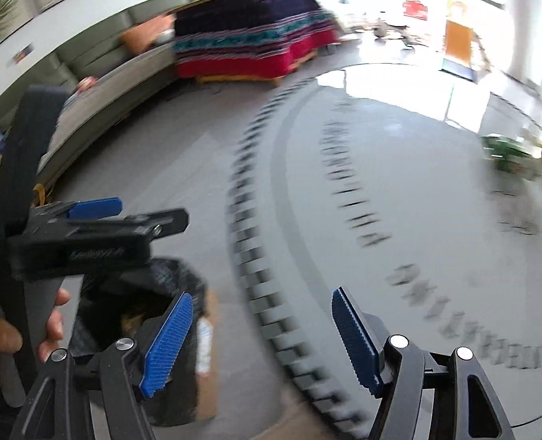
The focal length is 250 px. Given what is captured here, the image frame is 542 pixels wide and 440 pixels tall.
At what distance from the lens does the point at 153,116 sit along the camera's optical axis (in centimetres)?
146.5

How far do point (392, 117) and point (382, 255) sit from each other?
251 mm

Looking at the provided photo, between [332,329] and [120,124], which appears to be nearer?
[332,329]

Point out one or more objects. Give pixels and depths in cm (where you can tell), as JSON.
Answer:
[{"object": "bin", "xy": [166, 281]}, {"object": "green-and-yellow wrappers", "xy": [526, 158]}, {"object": "round table", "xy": [402, 210], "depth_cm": 23.2}]

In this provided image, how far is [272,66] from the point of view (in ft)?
4.04

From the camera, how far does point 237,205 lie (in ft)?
0.88

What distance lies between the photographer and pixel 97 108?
3.696ft

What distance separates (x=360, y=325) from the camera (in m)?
0.08

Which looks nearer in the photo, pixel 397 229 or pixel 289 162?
pixel 397 229

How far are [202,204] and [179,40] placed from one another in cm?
131.3

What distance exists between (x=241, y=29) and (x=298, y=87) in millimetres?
1090

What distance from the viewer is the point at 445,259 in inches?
7.55

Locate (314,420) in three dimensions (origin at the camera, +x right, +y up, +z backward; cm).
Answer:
(3.4, -14.8, -13.6)

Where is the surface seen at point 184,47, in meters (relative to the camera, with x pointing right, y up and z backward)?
(-0.578, 1.201, -1.320)

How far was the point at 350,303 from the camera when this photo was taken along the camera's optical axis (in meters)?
0.10

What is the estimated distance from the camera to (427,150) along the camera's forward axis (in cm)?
28.1

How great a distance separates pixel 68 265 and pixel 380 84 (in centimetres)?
54.5
